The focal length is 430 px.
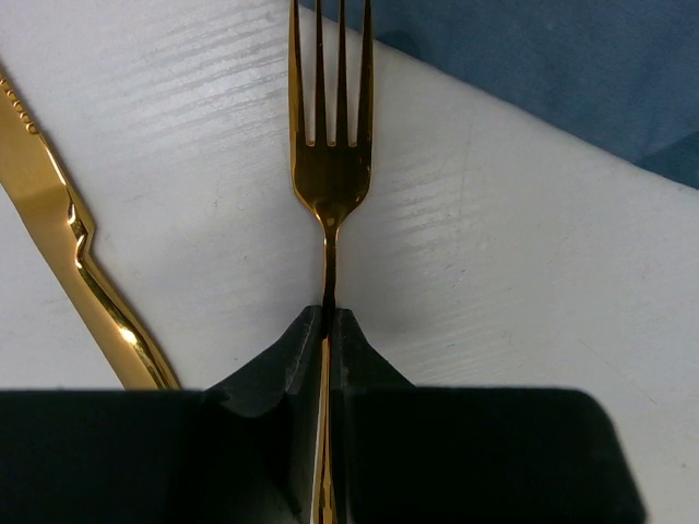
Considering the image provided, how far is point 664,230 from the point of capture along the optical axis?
136 millimetres

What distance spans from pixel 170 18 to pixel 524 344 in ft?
0.50

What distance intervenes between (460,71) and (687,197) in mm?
83

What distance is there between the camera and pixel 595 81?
116 mm

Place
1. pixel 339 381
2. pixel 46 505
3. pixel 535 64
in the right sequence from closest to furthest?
pixel 46 505
pixel 339 381
pixel 535 64

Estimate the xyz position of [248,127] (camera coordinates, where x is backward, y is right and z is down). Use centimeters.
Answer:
(-12.2, -2.8, -4.1)

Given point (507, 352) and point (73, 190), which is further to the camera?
point (507, 352)

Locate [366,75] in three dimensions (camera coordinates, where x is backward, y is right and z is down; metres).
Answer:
(-0.115, 0.006, -0.052)

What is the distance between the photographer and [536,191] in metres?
0.13

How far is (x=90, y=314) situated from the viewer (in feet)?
0.48

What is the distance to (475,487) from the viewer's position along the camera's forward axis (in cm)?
2.9

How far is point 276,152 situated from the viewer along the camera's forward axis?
0.412 feet

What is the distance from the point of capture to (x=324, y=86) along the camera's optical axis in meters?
0.12

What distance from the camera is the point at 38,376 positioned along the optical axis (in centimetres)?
16.0

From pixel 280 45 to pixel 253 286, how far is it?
2.92 inches

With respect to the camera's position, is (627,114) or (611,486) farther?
(627,114)

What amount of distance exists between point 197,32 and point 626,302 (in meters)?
0.16

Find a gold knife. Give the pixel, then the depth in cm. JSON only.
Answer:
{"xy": [67, 241], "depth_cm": 13.6}
